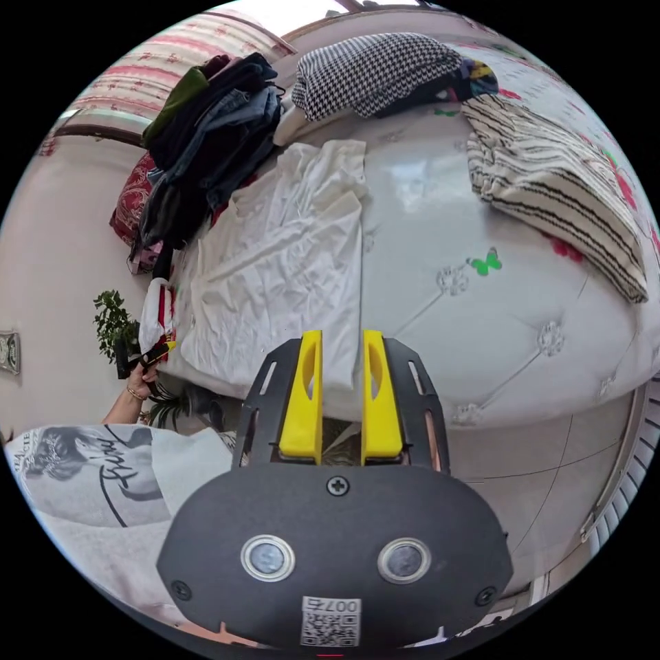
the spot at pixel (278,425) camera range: 0.065 metres
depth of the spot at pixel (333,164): 0.252 metres
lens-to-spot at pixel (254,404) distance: 0.073 metres
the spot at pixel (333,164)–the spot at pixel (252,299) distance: 0.284 metres
